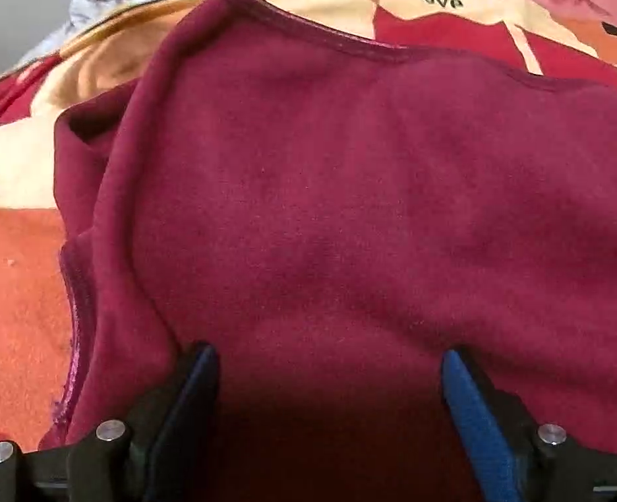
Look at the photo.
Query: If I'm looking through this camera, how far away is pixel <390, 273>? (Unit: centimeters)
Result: The camera is 12 cm from pixel <390, 273>.
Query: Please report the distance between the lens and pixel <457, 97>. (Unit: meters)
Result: About 0.13 m from the camera.
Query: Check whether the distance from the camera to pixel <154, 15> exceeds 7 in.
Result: Yes
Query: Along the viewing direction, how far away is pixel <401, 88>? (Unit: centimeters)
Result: Close to 13 cm.
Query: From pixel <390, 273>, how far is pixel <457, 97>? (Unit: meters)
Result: About 0.07 m, straight-line.
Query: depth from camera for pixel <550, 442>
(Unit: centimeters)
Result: Depth: 7 cm.
